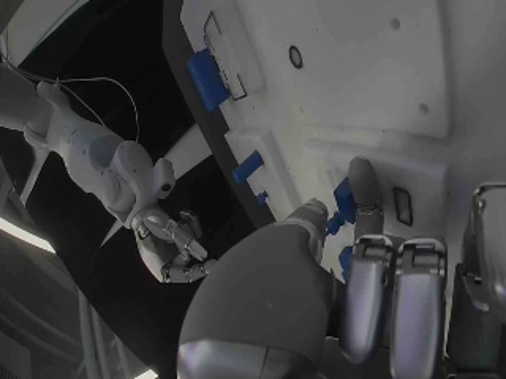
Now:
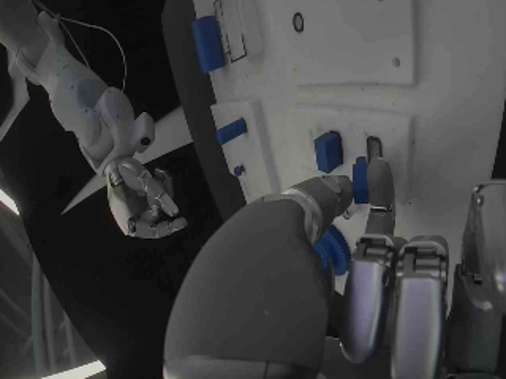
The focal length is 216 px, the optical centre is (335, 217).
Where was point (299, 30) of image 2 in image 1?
[298, 66]
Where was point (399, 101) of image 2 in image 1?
[429, 147]
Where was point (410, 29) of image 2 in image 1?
[439, 67]
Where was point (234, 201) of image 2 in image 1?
[264, 216]
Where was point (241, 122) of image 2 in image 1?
[256, 156]
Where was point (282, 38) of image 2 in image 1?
[280, 74]
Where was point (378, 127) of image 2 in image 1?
[406, 176]
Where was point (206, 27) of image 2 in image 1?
[202, 64]
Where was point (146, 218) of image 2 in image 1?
[178, 263]
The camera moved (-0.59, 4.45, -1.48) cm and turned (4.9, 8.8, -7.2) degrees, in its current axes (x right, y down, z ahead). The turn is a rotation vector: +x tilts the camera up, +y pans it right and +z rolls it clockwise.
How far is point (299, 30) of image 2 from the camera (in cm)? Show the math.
Same point in image 1: (298, 66)
Lens distortion: too large to triangulate
Depth by eye ≈ 14.0 cm
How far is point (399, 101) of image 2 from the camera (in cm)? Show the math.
Same point in image 1: (429, 147)
Lens distortion: too large to triangulate
Depth by eye ≈ 12.7 cm
